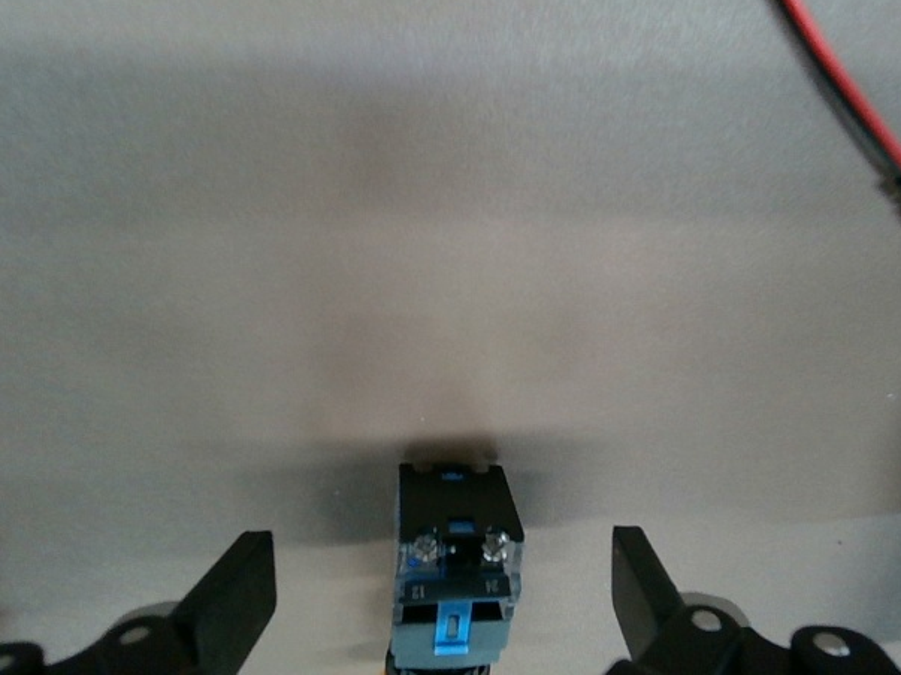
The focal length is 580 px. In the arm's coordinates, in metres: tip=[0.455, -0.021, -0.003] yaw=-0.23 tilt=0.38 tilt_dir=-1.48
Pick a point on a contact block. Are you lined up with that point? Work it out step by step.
Contact block: at (453, 571)
Spot straight below the gripper: (446, 542)
Error right in the picture ≈ 0.000 m
Error up in the picture ≈ 0.016 m (as if seen from straight overhead; perspective puts the point's pixel below the landing spot)
Picture right, in the arm's axes = (cos(yaw), sin(yaw)) = (cos(-0.23), sin(-0.23)) = (0.974, -0.228)
Picture up, in the arm's axes = (-sin(yaw), cos(yaw)) = (0.228, 0.974)
Move = error right · picture right + error up · picture up = 0.000 · (0.974, -0.228) + 0.016 · (0.228, 0.974) = (0.004, 0.016) m
Goal = tip + move = (0.455, -0.021) + (0.004, 0.016) = (0.459, -0.005) m
Distance to move = √(0.004² + 0.016²) = 0.016 m
Lined up (within 0.02 m)? 0.016 < 0.02, so yes
